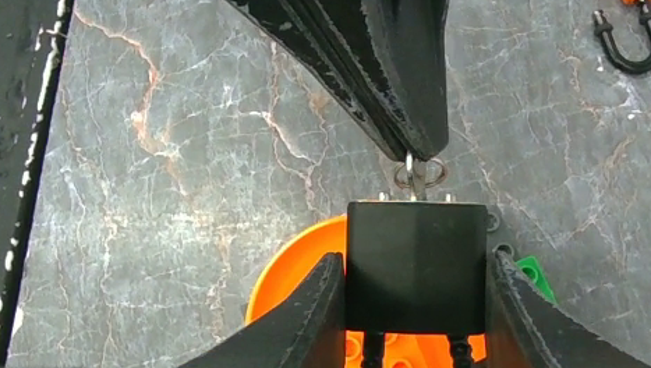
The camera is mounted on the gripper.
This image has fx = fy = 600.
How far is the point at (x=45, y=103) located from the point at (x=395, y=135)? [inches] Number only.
10.0
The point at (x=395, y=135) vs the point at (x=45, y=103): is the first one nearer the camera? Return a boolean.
true
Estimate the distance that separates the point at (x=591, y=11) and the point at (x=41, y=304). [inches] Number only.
12.5
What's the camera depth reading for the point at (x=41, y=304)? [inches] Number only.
11.7
